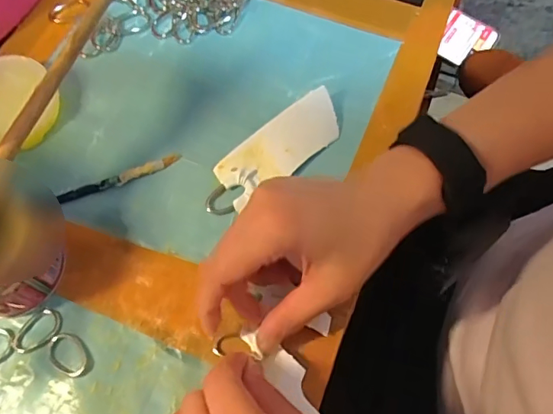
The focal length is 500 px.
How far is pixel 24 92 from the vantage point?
0.348m

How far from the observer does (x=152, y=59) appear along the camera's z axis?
38.4cm

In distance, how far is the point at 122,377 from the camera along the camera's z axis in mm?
291

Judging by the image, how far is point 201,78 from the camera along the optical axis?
37.8cm

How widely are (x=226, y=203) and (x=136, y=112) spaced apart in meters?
0.099

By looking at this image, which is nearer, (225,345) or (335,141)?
(225,345)

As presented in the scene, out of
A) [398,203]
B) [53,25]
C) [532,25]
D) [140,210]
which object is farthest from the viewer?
[532,25]

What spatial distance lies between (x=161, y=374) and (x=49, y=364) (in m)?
0.065

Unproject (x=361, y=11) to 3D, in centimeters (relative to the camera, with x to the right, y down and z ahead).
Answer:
(7.0, -16.0, 40.4)

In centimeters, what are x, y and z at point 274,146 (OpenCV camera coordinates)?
(-0.1, -4.2, 34.5)

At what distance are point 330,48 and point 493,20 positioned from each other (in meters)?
1.000

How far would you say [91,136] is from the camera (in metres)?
0.354

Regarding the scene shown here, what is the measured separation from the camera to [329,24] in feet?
1.324

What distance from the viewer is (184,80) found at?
376 mm

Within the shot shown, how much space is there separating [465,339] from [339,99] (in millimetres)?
205

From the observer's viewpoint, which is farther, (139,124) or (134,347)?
(139,124)

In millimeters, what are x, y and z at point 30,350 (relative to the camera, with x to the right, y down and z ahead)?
(-145, 85, 296)

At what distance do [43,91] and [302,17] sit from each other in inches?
8.52

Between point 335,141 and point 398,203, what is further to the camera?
point 335,141

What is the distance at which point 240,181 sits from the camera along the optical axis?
0.337 m

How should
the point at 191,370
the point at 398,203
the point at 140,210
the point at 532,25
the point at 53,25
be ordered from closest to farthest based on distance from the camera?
the point at 398,203 → the point at 191,370 → the point at 140,210 → the point at 53,25 → the point at 532,25

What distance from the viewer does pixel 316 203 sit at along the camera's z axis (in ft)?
0.851

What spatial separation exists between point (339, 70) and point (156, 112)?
0.142 m
